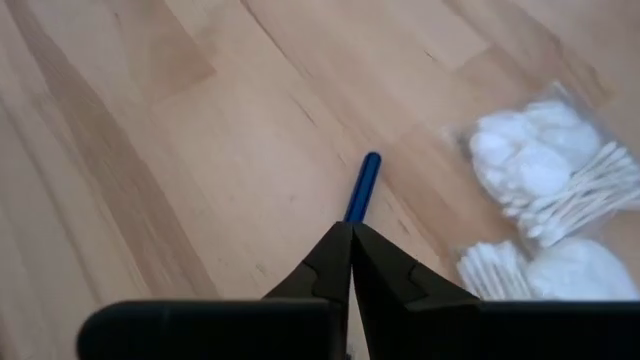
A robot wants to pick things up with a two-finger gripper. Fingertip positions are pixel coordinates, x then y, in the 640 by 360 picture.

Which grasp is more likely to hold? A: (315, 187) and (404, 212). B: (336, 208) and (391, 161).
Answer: A

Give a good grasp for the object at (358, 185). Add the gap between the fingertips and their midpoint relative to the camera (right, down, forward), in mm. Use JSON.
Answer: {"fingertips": [[337, 176], [391, 194]], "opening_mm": 33, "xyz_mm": [24, 1, 188]}

